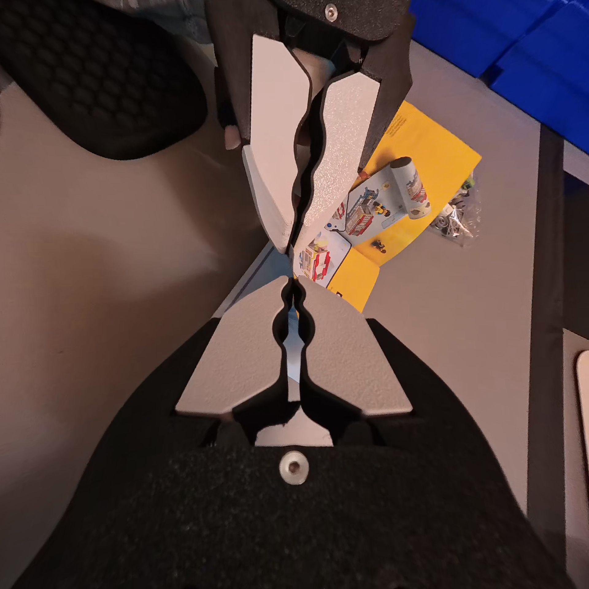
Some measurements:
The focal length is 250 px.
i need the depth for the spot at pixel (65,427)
It's roughly 16.3 centimetres from the lens.
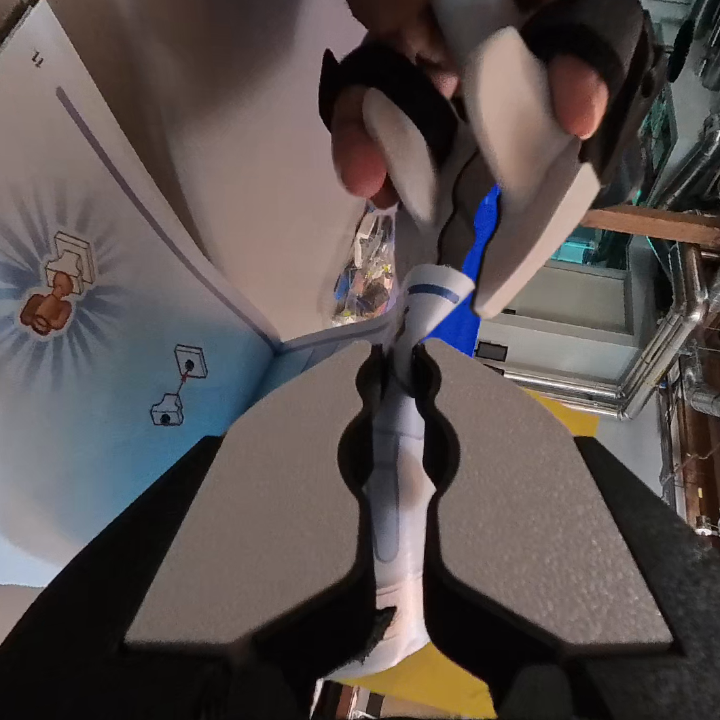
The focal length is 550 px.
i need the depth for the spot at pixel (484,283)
It's roughly 15.9 centimetres from the lens.
